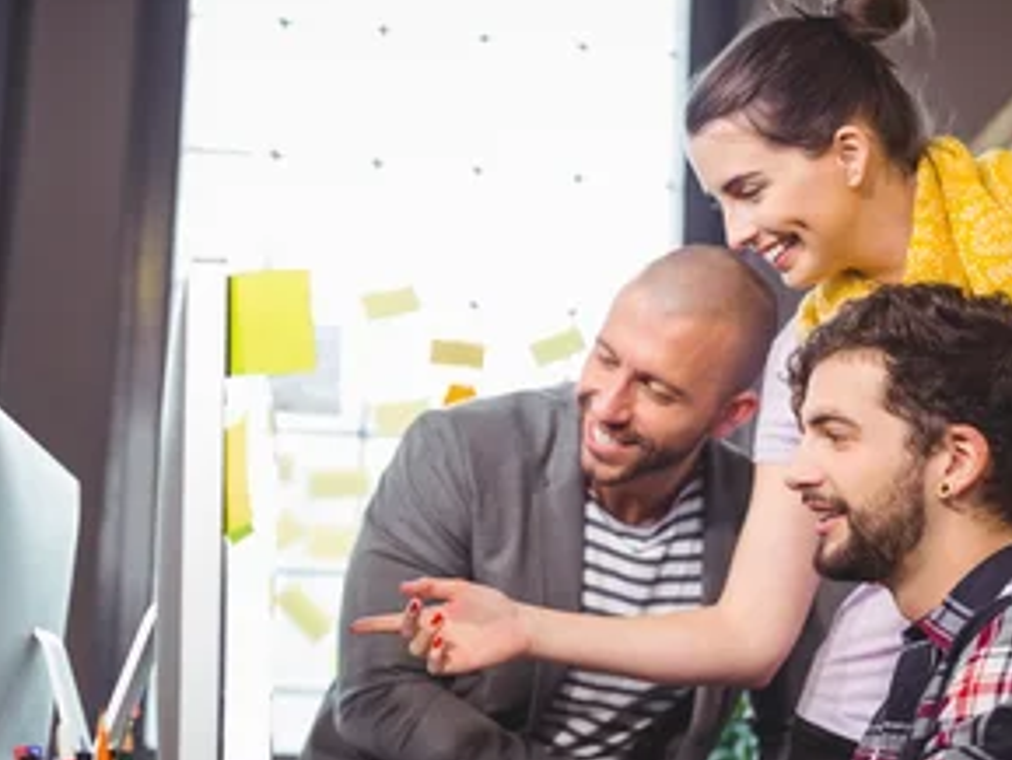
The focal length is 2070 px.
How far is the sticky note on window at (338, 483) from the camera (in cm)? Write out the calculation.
Opposite edges: (307, 485), (369, 482)
Real size: about 11.9 cm
Size in the image = sqrt((369 - 307)^2 + (485 - 482)^2) = 62 px
Distance = focal length * real size / size in the image = 2070 * 11.9 / 62 = 397.3 cm
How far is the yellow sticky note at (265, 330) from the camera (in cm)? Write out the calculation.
Opposite edges: (271, 269), (271, 377)
Real size: about 6.9 cm
Size in the image = 377 - 269 = 108 px
Distance = focal length * real size / size in the image = 2070 * 6.9 / 108 = 132.2 cm
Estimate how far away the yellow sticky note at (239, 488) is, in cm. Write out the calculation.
Opposite edges: (238, 420), (238, 542)
Real size: about 8.3 cm
Size in the image = 542 - 420 = 122 px
Distance = focal length * real size / size in the image = 2070 * 8.3 / 122 = 140.8 cm
